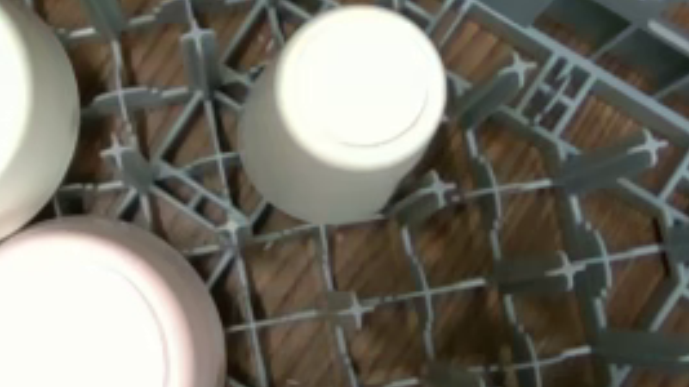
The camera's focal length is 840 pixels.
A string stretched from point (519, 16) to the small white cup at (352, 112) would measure 145 mm.
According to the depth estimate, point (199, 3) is 382 mm from the camera.
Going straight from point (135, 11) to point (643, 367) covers 276 mm.
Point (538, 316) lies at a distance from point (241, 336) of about 132 mm.
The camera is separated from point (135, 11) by 394 mm.
